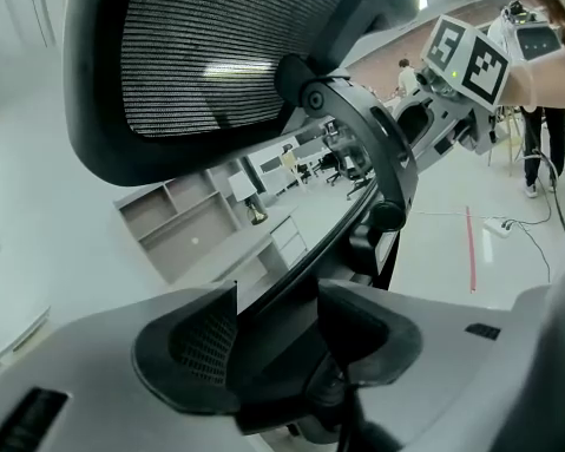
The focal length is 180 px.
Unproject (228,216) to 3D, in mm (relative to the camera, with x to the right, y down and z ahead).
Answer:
(-405, -65, 1295)

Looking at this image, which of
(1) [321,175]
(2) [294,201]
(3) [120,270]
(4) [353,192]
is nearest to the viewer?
(3) [120,270]

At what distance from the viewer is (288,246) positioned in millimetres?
1199

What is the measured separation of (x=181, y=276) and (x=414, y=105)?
1.290 metres

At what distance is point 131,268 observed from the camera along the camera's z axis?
930mm

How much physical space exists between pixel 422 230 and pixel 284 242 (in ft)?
4.039

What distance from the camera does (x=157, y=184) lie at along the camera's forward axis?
0.937 m

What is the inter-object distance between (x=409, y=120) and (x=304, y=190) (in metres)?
3.895

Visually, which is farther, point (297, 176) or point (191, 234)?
point (297, 176)

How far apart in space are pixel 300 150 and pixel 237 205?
245.5 centimetres

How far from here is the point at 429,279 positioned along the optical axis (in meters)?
0.996

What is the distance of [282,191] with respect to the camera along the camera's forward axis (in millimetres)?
4949

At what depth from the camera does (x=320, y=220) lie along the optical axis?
2.445 metres

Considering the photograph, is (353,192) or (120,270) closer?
(120,270)

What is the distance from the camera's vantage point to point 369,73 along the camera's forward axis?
11.686 ft

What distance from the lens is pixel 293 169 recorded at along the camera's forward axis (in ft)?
12.075

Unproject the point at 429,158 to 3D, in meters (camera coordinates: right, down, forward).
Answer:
(0.192, -0.080, 0.181)

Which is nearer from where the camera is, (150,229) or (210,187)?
(150,229)

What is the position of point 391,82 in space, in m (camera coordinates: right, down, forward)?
(2.993, -3.748, 3.399)

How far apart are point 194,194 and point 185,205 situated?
0.100m

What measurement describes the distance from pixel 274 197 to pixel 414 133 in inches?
175.31

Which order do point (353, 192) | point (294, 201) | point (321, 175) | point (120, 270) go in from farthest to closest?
point (321, 175)
point (294, 201)
point (353, 192)
point (120, 270)

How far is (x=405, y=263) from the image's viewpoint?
47.90 inches
